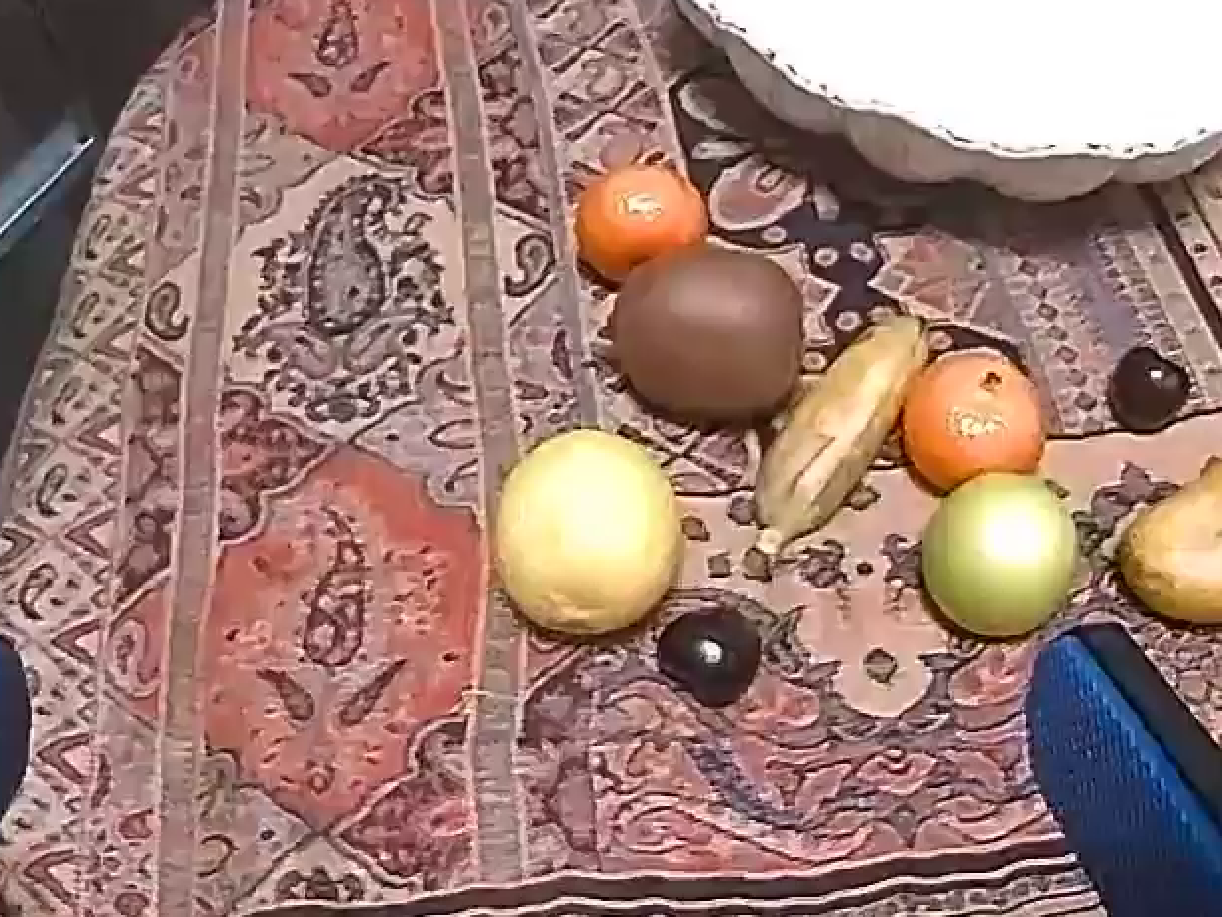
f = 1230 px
**When the yellow round fruit at (592, 534) is pulled away from the small dark round fruit at (1141, 392), which side of the yellow round fruit at (592, 534) goes first, right or left?**
Left.

**If the small dark round fruit at (1141, 392) were turned to face away from the yellow round fruit at (592, 534), which way would it face in the image, right or left?**
Right.

